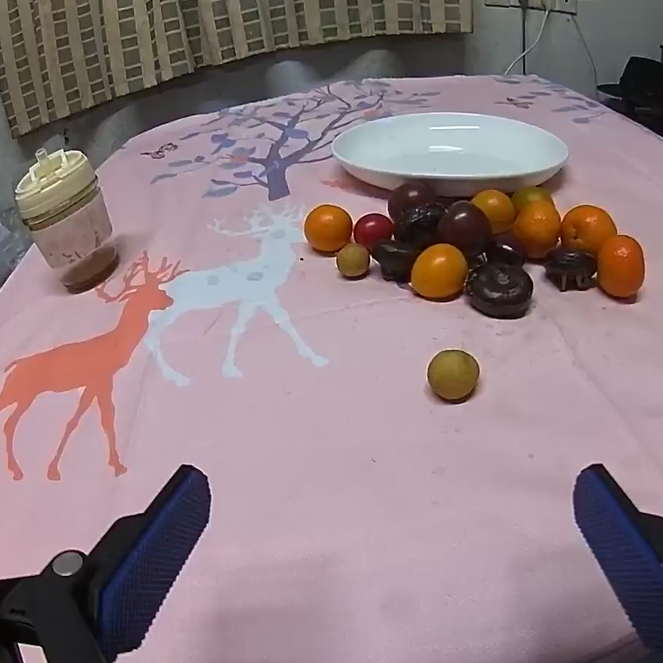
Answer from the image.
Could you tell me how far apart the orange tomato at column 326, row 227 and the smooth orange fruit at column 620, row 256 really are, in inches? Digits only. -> 8.5
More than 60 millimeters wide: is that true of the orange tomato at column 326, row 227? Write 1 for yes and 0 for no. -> 0
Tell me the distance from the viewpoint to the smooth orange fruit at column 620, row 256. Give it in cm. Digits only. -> 26.3
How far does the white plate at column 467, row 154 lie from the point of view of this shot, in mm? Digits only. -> 485
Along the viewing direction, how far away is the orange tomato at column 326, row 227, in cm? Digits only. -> 33.2
